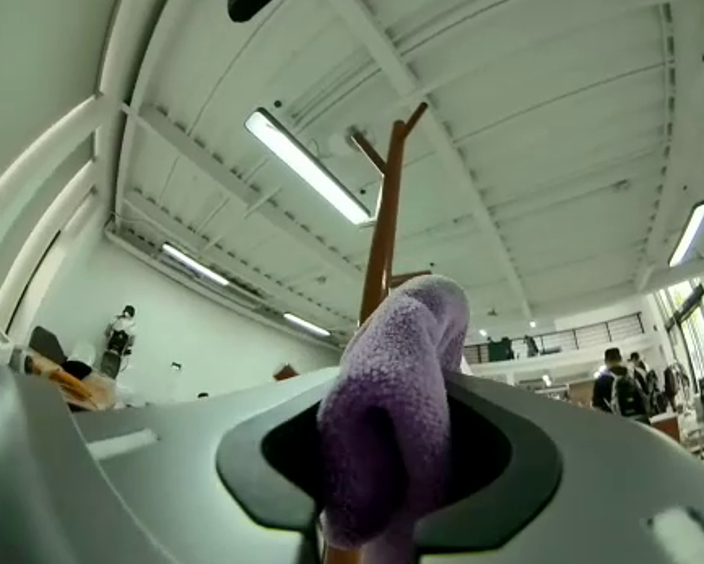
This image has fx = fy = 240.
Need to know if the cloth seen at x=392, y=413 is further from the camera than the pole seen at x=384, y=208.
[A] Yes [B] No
B
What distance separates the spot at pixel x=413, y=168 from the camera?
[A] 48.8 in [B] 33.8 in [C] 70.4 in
C
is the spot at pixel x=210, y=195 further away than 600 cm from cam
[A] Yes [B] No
B
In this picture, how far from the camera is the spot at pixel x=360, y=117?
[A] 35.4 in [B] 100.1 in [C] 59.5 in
C
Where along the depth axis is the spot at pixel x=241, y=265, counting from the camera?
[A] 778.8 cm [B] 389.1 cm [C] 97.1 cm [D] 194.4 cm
B
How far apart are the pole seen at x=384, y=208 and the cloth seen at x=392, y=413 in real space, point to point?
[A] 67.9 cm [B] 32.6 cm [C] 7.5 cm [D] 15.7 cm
B
